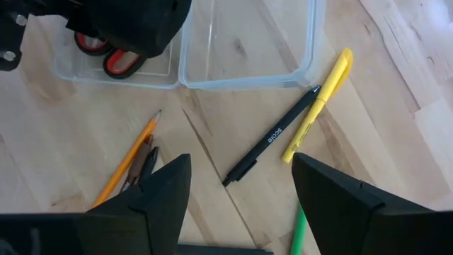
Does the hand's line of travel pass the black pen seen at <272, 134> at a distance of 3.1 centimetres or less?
no

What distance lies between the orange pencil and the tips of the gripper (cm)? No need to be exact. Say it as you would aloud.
seventeen centimetres

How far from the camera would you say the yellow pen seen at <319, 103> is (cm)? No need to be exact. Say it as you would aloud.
twenty-four centimetres

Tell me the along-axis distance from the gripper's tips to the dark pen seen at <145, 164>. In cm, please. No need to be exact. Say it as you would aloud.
eleven centimetres

